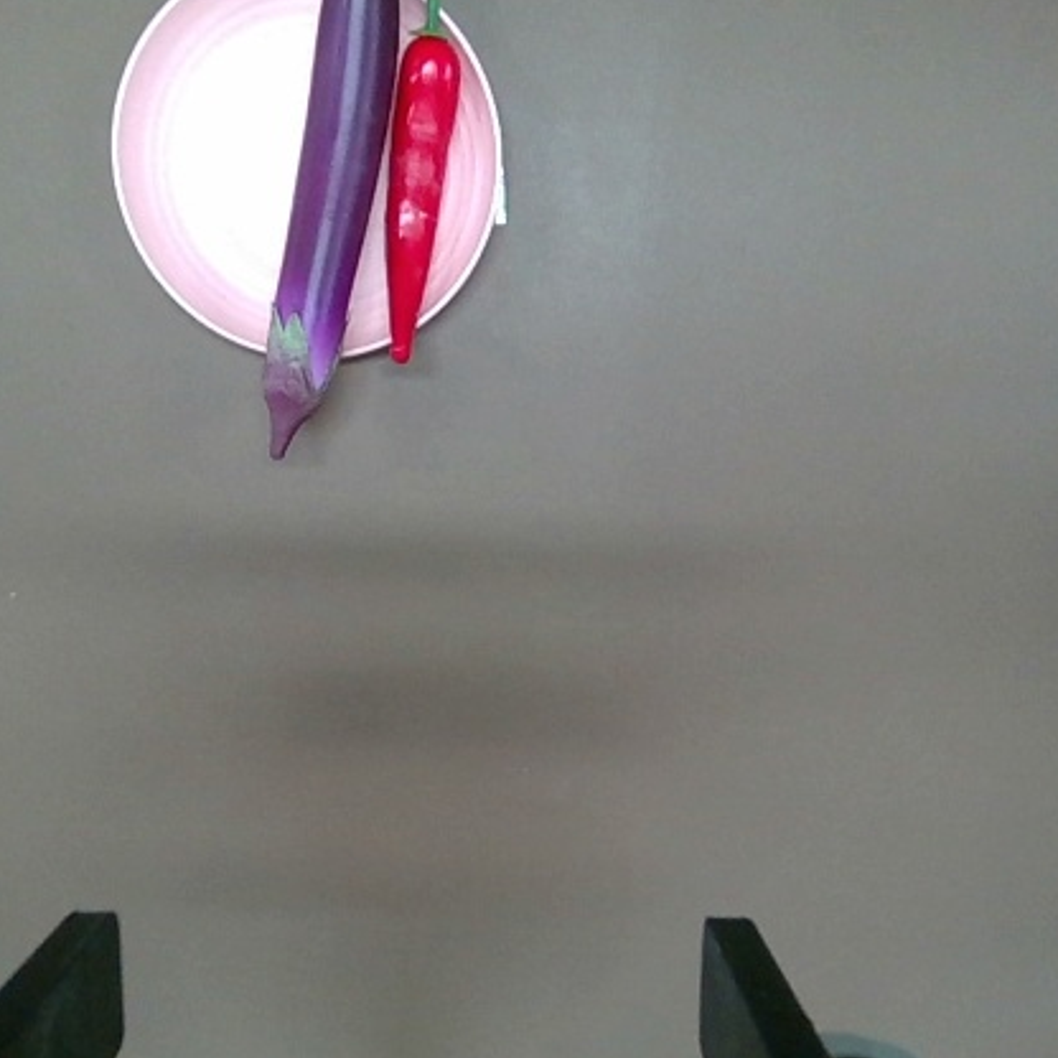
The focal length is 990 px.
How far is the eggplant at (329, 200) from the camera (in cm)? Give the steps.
Actual size ≈ 3.6 cm
Opposite edges: (295, 195), (370, 207)
Size in the image = √((370 − 295)² + (207 − 195)²) = 76 px
Distance = focal length × actual size / size in the image = 990 × 3.6 / 76 = 46.9 cm
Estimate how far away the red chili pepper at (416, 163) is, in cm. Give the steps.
Actual size ≈ 15.7 cm
Opposite edges: (391, 330), (439, 15)
Size in the image = √((439 − 391)² + (330 − 15)²) = 319 px
Distance = focal length × actual size / size in the image = 990 × 15.7 / 319 = 48.7 cm
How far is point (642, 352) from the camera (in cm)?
54.5
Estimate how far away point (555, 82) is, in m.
0.517
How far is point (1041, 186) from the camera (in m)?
0.528
